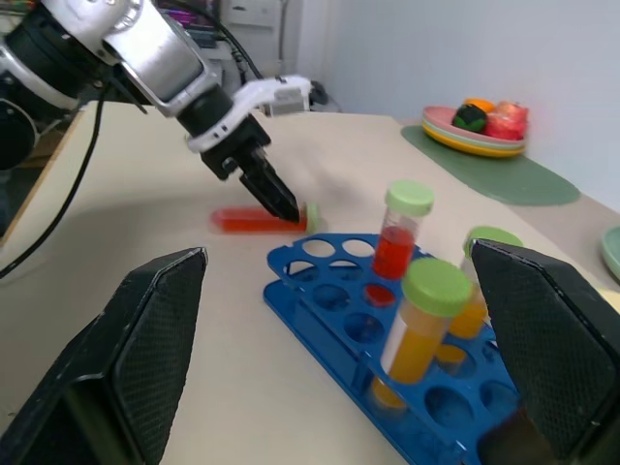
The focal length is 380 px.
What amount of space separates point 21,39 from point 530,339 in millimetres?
353

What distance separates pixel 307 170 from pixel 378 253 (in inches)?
11.01

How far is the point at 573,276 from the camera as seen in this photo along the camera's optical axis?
0.239 ft

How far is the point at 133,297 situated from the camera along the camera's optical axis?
0.069m

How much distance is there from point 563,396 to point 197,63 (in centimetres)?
31.2

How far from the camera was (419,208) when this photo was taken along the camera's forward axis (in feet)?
0.893

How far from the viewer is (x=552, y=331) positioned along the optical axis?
6.9cm

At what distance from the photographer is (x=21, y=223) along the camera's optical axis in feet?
1.235

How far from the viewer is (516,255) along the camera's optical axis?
3.25 inches

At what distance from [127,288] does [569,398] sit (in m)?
0.081

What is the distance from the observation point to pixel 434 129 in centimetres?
70.9

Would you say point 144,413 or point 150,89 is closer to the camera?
point 144,413

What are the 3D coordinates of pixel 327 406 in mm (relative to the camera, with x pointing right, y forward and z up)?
(16, 260, -119)

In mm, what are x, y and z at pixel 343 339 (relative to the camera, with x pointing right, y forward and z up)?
(26, 253, -71)

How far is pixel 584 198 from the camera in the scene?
586mm

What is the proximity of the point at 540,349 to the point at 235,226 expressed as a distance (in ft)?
1.155

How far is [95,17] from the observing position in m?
0.263

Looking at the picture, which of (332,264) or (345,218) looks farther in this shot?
(345,218)

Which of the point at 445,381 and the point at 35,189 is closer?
the point at 445,381

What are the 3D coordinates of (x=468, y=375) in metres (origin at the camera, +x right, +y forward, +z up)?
(0.104, 0.242, -0.092)

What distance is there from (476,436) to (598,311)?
0.176 metres

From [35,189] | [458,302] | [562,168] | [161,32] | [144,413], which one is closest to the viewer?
[144,413]

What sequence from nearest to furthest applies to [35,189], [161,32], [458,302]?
[458,302]
[161,32]
[35,189]
